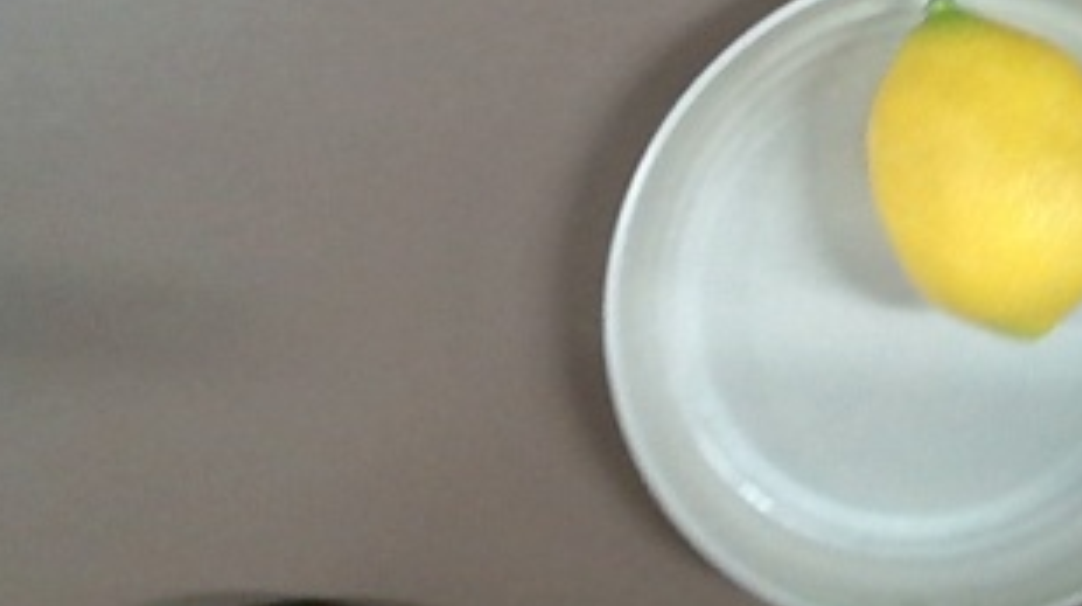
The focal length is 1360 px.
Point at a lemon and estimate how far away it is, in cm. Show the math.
Pixel: (992, 138)
Edges: (933, 303), (1060, 49)
Size in the image = sqrt((1060 - 933)^2 + (303 - 49)^2) = 284 px
Actual size: about 7.2 cm
Distance from the camera = focal length * actual size / size in the image = 1360 * 7.2 / 284 = 34.5 cm
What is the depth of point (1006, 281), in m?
0.344
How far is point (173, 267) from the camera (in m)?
0.393
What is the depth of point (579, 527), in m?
0.415
